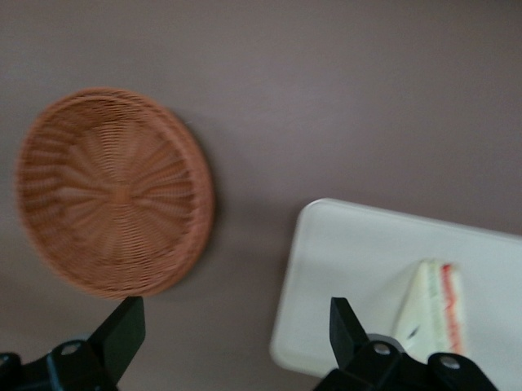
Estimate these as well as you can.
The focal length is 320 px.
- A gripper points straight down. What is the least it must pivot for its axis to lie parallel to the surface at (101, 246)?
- 88 degrees.
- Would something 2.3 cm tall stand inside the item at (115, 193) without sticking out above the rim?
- Yes.
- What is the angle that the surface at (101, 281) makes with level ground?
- 57 degrees.
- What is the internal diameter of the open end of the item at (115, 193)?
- 27.2 cm.
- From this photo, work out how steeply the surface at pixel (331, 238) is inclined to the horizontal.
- 0 degrees.
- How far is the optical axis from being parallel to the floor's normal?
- 11 degrees.
